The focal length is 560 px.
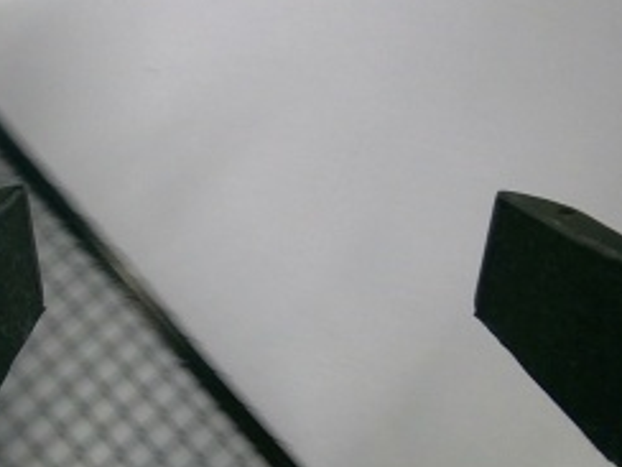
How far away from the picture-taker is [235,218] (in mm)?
280

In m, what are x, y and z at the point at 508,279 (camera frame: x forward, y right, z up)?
(0.099, 0.032, -0.008)

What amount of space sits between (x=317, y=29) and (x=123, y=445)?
0.24 meters

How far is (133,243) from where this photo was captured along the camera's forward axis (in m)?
0.27

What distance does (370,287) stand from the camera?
0.28m

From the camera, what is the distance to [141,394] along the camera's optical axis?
0.24 meters

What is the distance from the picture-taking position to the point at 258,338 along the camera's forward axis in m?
0.26

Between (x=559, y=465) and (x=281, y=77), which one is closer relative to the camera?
(x=559, y=465)

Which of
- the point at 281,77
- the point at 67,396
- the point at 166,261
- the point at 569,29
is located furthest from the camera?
the point at 569,29

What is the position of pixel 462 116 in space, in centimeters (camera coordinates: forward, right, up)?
(32.2, 8.2, 6.5)

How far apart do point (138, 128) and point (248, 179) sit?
6.5 cm

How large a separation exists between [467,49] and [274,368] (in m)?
0.21

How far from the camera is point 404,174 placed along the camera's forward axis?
30.5cm

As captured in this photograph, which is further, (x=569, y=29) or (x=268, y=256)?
(x=569, y=29)

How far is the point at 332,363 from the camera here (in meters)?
0.27

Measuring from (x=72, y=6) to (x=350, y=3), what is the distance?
16.3cm

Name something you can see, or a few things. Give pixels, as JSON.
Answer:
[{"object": "mesh", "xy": [103, 435]}]

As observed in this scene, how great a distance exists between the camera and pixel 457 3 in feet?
1.14
